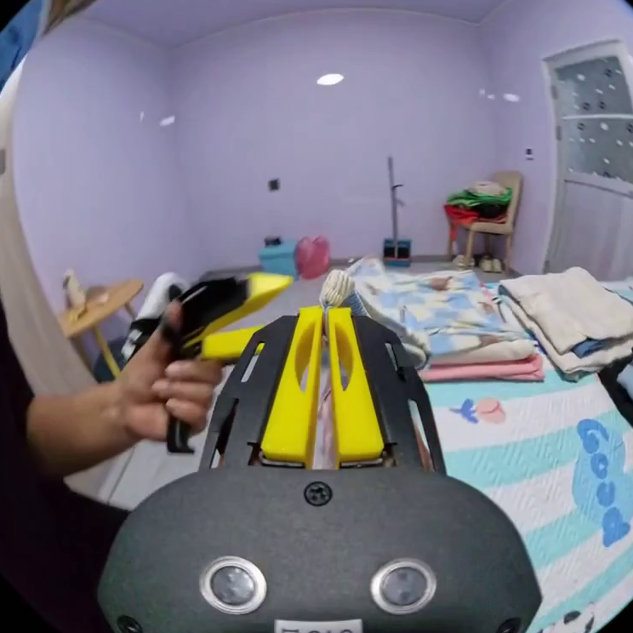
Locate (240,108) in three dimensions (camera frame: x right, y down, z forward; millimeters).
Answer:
(-680, -1818, 1572)

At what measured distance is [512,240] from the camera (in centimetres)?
160.6

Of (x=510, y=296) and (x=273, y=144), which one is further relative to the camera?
(x=273, y=144)

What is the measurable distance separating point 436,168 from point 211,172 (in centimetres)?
204.7

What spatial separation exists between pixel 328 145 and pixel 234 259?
1428mm

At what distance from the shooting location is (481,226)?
1523 mm

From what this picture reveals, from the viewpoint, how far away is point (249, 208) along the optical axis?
2058mm

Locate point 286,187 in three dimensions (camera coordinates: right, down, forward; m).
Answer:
(-0.270, -1.134, 1.932)

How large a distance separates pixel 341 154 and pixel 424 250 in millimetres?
1142

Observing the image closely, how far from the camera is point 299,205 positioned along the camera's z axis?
2.00m

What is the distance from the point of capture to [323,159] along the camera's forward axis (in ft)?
5.84

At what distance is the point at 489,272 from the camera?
5.772 feet

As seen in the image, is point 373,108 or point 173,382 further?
point 373,108

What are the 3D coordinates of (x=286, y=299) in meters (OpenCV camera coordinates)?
(-0.240, -0.137, 1.895)

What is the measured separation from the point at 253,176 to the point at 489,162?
7.150 feet

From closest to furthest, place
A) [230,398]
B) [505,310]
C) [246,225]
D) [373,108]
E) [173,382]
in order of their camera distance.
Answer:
1. [230,398]
2. [173,382]
3. [505,310]
4. [373,108]
5. [246,225]

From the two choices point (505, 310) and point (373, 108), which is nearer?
point (505, 310)

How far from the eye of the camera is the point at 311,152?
175.8 cm

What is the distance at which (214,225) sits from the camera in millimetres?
2175

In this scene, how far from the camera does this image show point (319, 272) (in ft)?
6.87

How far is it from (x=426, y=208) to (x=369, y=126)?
866 mm

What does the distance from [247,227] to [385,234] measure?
1308 mm

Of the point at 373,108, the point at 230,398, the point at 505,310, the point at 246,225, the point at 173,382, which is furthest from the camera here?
the point at 246,225
